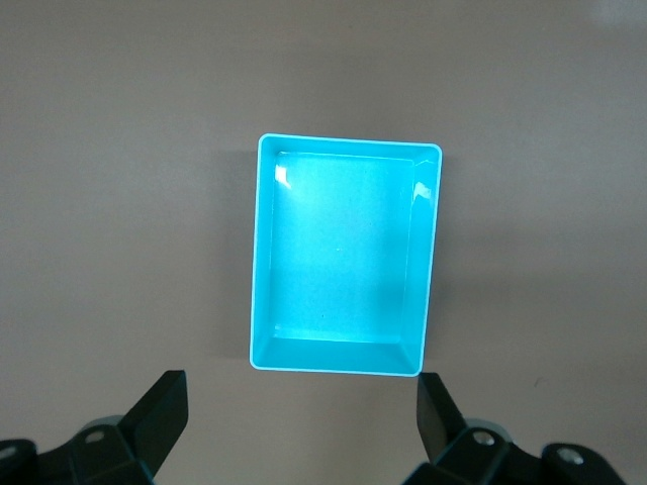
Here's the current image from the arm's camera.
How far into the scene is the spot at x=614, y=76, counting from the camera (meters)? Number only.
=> 0.606
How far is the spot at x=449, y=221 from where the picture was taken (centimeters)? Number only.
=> 62.8
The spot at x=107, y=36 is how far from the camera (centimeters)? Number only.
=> 58.3
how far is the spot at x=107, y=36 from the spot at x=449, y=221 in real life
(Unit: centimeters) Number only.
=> 59.5
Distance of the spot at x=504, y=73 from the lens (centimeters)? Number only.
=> 60.2
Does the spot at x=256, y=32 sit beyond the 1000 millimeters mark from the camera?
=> no
